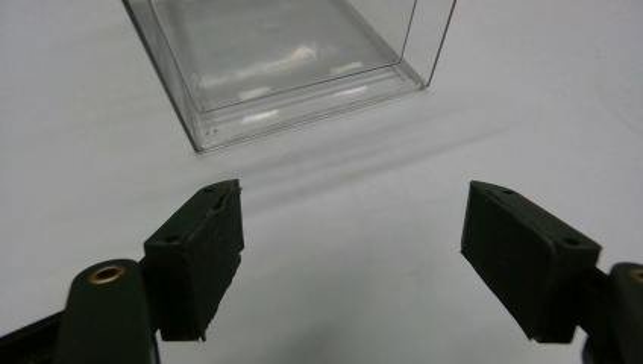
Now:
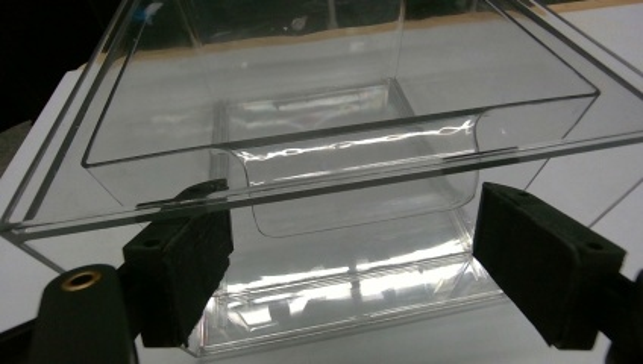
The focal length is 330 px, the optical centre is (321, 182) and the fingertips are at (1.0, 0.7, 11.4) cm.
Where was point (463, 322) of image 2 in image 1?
[396, 105]
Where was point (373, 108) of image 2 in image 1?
out of view
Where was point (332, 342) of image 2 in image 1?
[303, 128]
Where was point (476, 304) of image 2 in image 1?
[404, 94]
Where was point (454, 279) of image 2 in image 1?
[386, 83]
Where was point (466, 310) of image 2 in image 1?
[396, 100]
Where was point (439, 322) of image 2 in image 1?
[379, 107]
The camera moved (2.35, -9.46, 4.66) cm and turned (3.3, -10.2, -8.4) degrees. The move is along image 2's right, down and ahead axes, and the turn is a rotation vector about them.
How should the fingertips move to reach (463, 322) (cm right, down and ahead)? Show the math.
Match in image 1: (396, 105)
Lens distortion: small
Without the rotation = (396, 105) rotated by (-3.3, 10.2, 8.4) degrees = (470, 137)
Disparity in y = 137 - 322 = -185 px
Pixels from centre = 137 - 182 = -45 px
Depth = (focal length × move down - pixels from centre × move ahead) / disparity = (330 × (-9.46) - (-45) × 4.66) / (-185) = (-3121.8 - (-209.7)) / (-185) = -2912.1 / (-185) = 15.7 cm
Right of the camera = (x - centre x) × depth / focal length = (463 - 321) × 15.7 / 330 = 6.8 cm
Down from the camera = (y - centre y) × depth / focal length = (322 - 182) × 15.7 / 330 = 6.7 cm
From the fingertips = (right, down, depth) - fingertips = (6.8, 6.7, 15.7) - (1.0, 0.7, 11.4) = (5.8, 6.0, 4.3) cm
Is that point where the fingertips would close? no
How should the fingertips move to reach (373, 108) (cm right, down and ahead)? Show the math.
Match in image 1: out of view, so can't triangulate
Depth ≈ 25.6 cm
Right of the camera = (x - centre x) × depth / focal length = (373 - 321) × 25.6 / 330 = 4.0 cm
Down from the camera = (y - centre y) × depth / focal length = (108 - 182) × 25.6 / 330 = -5.7 cm
From the fingertips = (right, down, depth) - fingertips = (4.0, -5.7, 25.6) - (1.0, 0.7, 11.4) = (3.0, -6.4, 14.2) cm
Is that point where the fingertips would close? no
